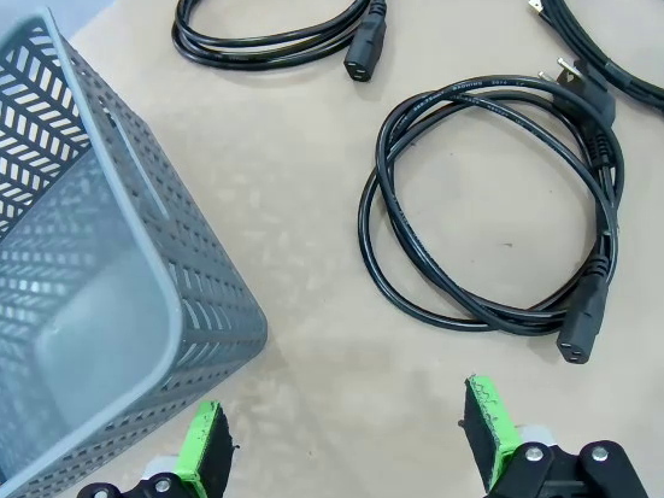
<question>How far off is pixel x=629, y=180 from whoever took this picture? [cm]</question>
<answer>about 23.3 centimetres</answer>
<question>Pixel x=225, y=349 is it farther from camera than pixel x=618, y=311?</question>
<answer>no</answer>
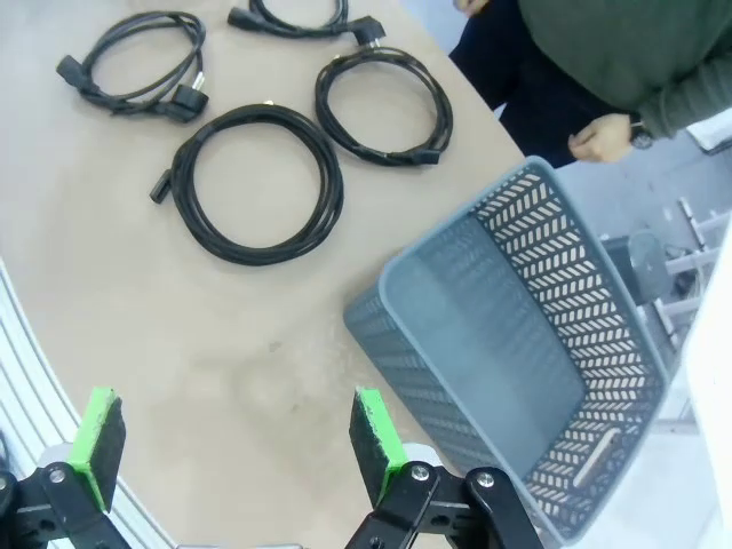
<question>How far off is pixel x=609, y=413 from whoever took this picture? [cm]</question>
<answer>about 40.7 centimetres</answer>
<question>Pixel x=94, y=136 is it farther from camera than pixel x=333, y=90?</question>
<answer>no</answer>
